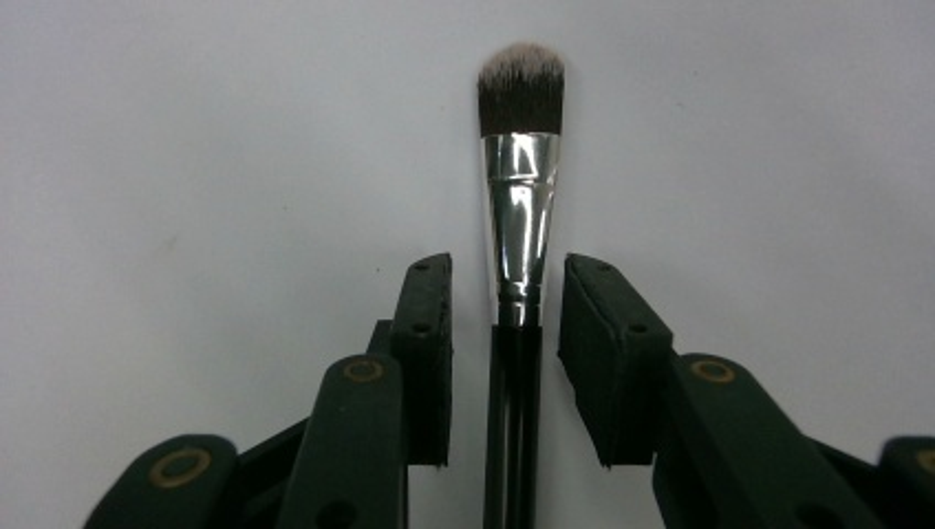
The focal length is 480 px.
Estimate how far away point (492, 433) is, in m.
0.09
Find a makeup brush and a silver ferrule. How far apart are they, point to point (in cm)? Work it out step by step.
Makeup brush: at (521, 82), depth ≈ 9.3 cm
Silver ferrule: at (521, 155), depth ≈ 9.3 cm
Gap in the image plane ≈ 1.4 cm
Depth gap = 9.3 - 9.3 = 0.0 cm
Total distance = √(gap in the image plane² + depth gap²) = √(1.4² + 0.0²) = 1.4 cm
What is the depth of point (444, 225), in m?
0.12
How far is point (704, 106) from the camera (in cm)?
12.0
